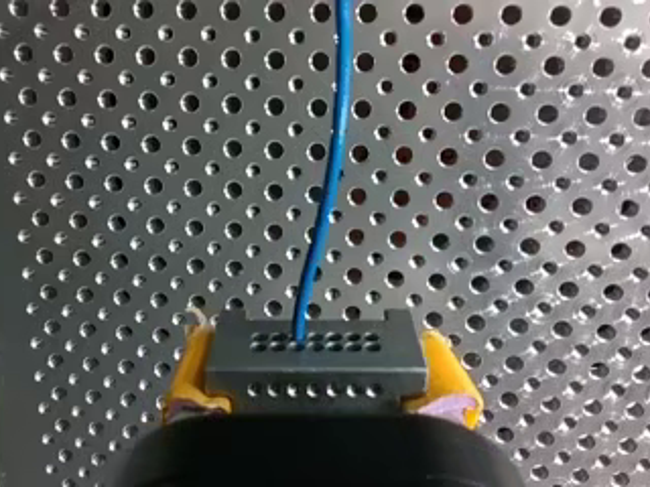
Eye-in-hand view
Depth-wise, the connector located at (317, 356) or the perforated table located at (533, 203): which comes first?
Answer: The connector is closest.
